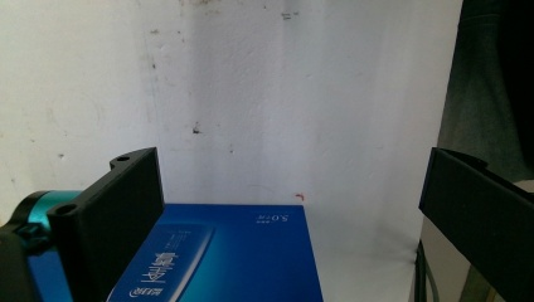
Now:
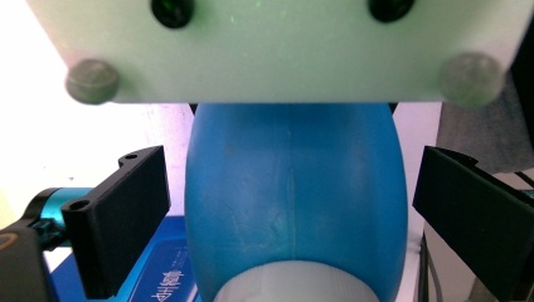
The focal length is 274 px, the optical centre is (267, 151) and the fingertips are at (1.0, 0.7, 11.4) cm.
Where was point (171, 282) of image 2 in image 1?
[165, 263]
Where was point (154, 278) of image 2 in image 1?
[146, 258]
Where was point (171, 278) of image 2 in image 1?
[165, 259]
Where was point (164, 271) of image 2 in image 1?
[157, 252]
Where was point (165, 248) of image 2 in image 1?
[159, 231]
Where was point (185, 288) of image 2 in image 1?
[180, 269]
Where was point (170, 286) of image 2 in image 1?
[163, 266]
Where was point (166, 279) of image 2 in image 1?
[159, 260]
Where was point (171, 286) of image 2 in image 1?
[165, 266]
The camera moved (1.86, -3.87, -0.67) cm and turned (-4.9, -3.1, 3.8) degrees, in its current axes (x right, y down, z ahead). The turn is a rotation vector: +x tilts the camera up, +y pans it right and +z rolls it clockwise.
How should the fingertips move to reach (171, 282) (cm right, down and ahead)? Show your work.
In image 1: (165, 263)
Lens distortion: small
Corrected for the turn = (165, 263) rotated by (4.9, 3.1, -3.8) degrees = (191, 241)
Parallax in y = 241 - 282 = -41 px
Pixels from centre = 241 - 151 = 90 px
Depth = (focal length · move down - pixels from centre · move ahead) / parallax = (274 · (-3.87) - 90 · (-0.67)) / (-41) = (-1060.38 - (-60.3)) / (-41) = -1000.08 / (-41) = 24.4 cm
Right of the camera = (x - centre x) · depth / focal length = (171 - 267) · 24.4 / 274 = -8.5 cm
Down from the camera = (y - centre y) · depth / focal length = (282 - 151) · 24.4 / 274 = 11.7 cm
Offset = (right, down, depth) - fingertips = (-8.5, 11.7, 24.4) - (1.0, 0.7, 11.4) = (-9.5, 11.0, 13.0) cm
If I closed now, would that point be between the fingertips? no
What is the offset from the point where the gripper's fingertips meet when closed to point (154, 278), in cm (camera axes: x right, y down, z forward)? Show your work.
In image 1: (146, 258)
Lens distortion: small
Corrected for the turn = (146, 258) rotated by (4.9, 3.1, -3.8) degrees = (173, 237)
Parallax in y = 237 - 278 = -41 px
Pixels from centre = 237 - 151 = 86 px
Depth = (focal length · move down - pixels from centre · move ahead) / parallax = (274 · (-3.87) - 86 · (-0.67)) / (-41) = (-1060.38 - (-57.62)) / (-41) = -1002.76 / (-41) = 24.5 cm
Right of the camera ≈ -10.1 cm
Down from the camera ≈ 11.5 cm
Offset = (right, down, depth) - fingertips = (-10.1, 11.5, 24.5) - (1.0, 0.7, 11.4) = (-11.1, 10.8, 13.1) cm
If I closed now, would that point be between the fingertips? no
